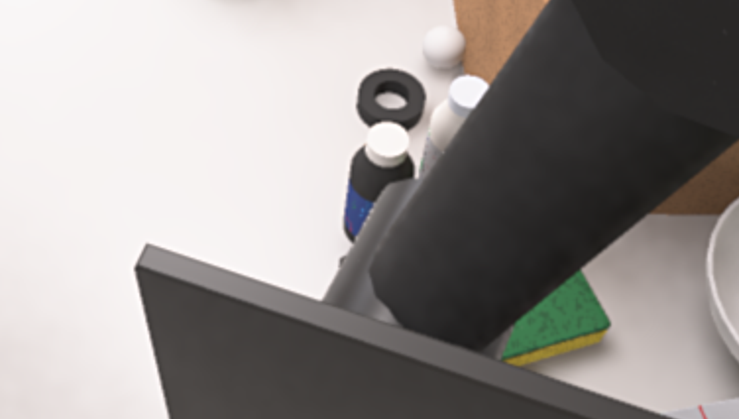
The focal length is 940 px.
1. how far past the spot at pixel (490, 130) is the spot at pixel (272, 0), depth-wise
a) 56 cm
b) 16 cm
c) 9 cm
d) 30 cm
a
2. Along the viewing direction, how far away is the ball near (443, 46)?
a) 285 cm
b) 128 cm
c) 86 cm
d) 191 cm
c
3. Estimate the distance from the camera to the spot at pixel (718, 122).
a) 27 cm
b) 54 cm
a
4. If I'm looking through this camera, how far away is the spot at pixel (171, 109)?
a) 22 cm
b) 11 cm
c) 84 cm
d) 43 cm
c
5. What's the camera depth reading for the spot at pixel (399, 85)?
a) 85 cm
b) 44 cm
a
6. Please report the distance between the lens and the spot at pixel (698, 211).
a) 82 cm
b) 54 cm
a
